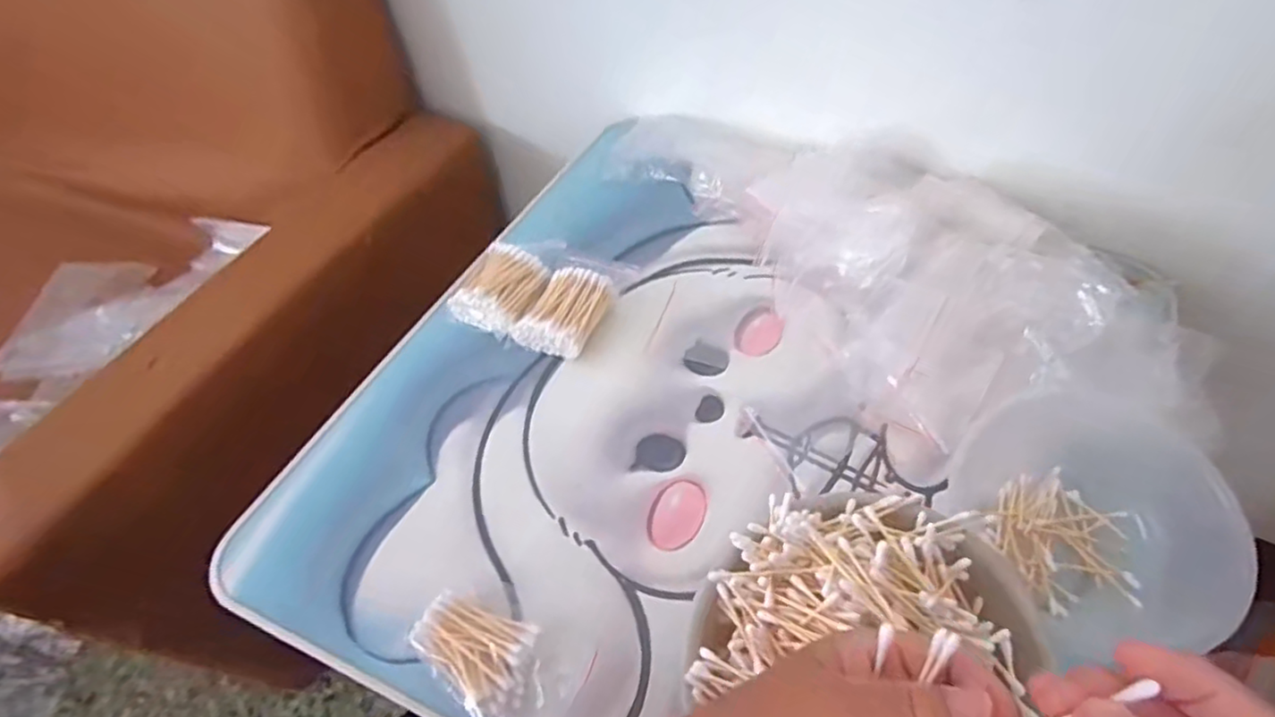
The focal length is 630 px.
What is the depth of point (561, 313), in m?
0.495
